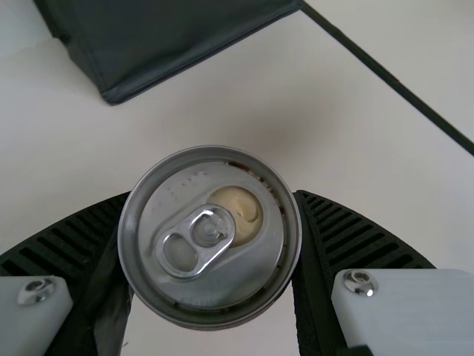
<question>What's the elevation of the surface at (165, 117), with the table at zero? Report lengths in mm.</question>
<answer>0 millimeters</answer>
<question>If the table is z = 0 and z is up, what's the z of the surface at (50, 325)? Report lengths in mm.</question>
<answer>184 millimeters</answer>
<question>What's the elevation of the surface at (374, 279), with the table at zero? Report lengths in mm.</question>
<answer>189 millimeters</answer>
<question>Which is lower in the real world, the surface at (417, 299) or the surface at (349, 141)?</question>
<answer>the surface at (349, 141)</answer>
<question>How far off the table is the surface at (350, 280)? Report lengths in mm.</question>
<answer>187 millimeters</answer>
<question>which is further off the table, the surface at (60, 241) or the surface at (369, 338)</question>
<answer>the surface at (369, 338)</answer>
